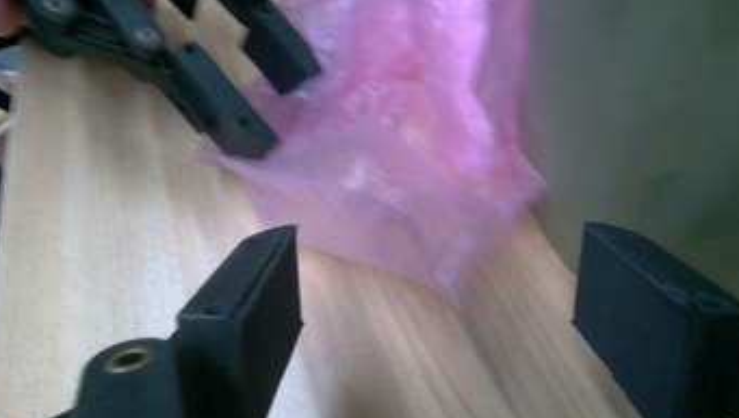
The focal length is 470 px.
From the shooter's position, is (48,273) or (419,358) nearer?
(419,358)

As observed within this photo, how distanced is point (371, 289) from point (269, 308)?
64mm

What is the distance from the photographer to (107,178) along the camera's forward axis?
178 millimetres

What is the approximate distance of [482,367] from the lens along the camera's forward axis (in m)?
0.118

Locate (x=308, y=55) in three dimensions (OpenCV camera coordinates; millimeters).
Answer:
(-21, -53, 167)

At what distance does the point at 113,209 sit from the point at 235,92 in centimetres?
6.2

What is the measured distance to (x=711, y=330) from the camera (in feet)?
0.202

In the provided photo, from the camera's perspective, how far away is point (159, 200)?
0.553ft

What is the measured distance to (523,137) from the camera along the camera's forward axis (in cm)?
15.2

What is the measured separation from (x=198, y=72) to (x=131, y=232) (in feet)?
0.190

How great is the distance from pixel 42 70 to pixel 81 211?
0.338 feet

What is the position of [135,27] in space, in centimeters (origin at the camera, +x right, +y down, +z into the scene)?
(-6.8, -5.3, 14.3)

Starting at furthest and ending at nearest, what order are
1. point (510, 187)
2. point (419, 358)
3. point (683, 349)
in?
point (510, 187), point (419, 358), point (683, 349)

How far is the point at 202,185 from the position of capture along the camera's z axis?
6.74 inches

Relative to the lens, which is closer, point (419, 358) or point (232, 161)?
point (419, 358)

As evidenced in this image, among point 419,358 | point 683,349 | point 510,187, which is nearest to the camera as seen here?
point 683,349

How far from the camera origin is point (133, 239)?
0.520ft

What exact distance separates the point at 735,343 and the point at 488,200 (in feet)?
0.278

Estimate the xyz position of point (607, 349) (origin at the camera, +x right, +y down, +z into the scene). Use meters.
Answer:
(0.044, 0.026, 0.083)

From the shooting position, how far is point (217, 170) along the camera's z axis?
175 mm

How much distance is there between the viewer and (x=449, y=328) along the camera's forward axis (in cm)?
12.6

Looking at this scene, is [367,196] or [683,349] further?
[367,196]
